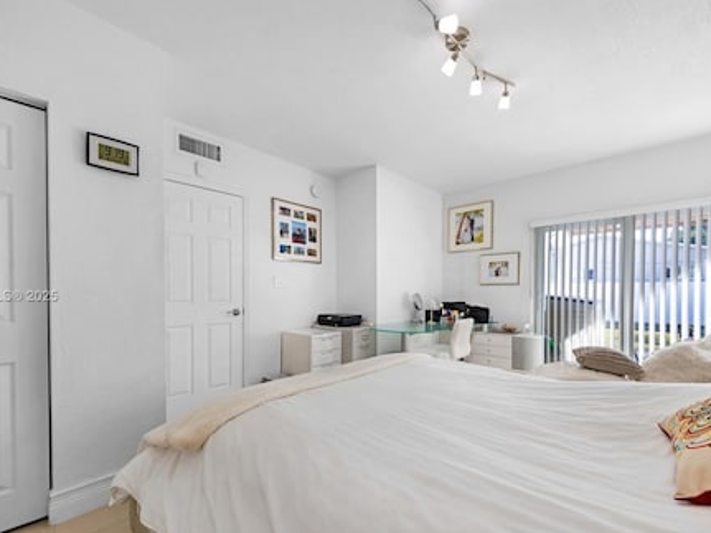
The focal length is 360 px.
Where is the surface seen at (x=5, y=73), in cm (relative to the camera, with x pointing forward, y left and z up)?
(196, 168, 92)

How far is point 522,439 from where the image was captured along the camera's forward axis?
1.12 m

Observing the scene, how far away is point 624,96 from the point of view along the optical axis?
2.77 metres

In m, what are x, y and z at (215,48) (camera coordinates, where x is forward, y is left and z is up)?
(2.46, 0.86, 1.34)

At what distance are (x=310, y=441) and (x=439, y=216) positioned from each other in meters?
4.71

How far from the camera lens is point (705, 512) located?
2.23 ft

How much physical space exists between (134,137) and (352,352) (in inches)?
108

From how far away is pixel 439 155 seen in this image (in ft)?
13.4

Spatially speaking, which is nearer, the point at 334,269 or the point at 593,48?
the point at 593,48

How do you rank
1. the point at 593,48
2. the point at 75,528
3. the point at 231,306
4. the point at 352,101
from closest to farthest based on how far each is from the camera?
the point at 75,528 < the point at 593,48 < the point at 352,101 < the point at 231,306

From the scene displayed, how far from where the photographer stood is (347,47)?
93.1 inches

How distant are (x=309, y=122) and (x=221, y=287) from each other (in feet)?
5.84

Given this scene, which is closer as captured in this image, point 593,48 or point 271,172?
point 593,48

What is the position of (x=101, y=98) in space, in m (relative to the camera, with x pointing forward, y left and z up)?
(2.27, 1.44, 0.94)

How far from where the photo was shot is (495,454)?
1009 mm

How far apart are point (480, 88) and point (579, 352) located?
88.6 inches

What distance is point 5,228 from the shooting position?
1.93 m

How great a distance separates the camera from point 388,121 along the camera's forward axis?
3.32 m

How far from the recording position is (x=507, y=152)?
3.93 m

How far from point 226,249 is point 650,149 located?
446 centimetres

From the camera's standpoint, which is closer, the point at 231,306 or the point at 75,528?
the point at 75,528

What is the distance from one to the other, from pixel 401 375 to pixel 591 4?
85.1 inches

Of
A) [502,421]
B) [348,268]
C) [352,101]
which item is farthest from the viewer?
[348,268]
